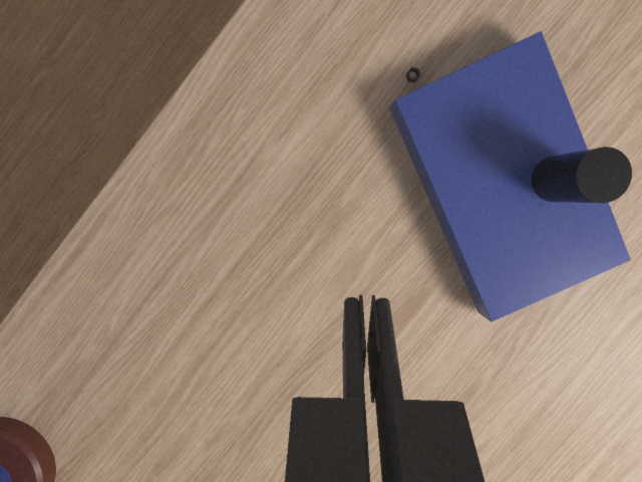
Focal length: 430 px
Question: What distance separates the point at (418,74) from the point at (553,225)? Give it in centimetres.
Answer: Roughly 15.0 centimeters.

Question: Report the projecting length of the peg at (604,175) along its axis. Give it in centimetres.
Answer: Roughly 5.5 centimeters.

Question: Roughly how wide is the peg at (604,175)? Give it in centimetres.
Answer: Roughly 3.3 centimeters.

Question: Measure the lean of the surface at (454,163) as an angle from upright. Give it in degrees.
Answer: Roughly 90°.

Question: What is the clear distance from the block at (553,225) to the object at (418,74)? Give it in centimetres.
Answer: Roughly 0.9 centimeters.

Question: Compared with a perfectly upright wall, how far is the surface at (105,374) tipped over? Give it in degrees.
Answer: Roughly 90°.

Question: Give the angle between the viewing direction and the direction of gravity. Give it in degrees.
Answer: Roughly 6°.

